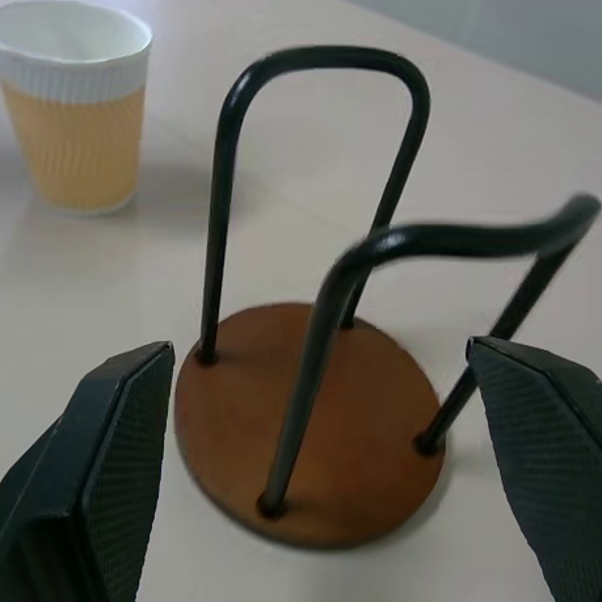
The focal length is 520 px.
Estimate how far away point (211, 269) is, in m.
0.172
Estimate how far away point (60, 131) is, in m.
0.242
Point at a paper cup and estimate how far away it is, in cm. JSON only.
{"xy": [95, 120], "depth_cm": 24.0}
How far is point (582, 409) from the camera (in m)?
0.071
